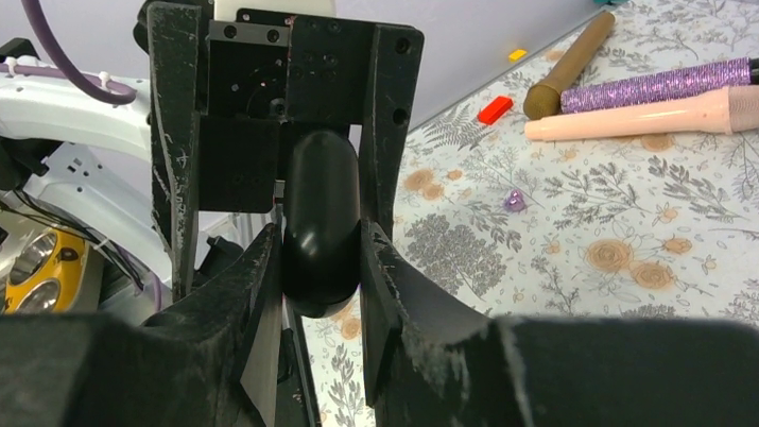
Does the width of the glossy black oval charging case at pixel (321, 209) exceed 0.05 meters? No
what length is the glossy black oval charging case at pixel (321, 209)
No need to be exact. Approximately 0.06 meters
what depth is the glossy black oval charging case at pixel (321, 209) at
No need to be exact. Approximately 0.14 meters
